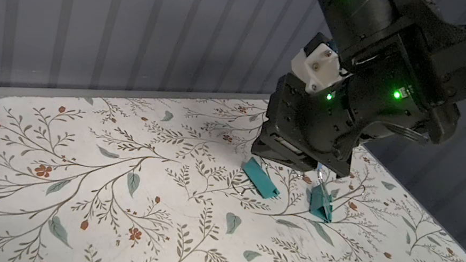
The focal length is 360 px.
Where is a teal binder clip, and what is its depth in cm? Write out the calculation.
Position in the image: (267, 189)
Edges: (247, 161), (273, 197)
Size in the image = sqrt((273 - 247)^2 + (197 - 161)^2) = 44 px
Actual size: about 5.3 cm
Depth = focal length * actual size / size in the image = 360 * 5.3 / 44 = 43.4 cm
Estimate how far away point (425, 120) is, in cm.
26.7
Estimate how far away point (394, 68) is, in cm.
27.1
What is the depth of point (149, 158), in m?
0.419
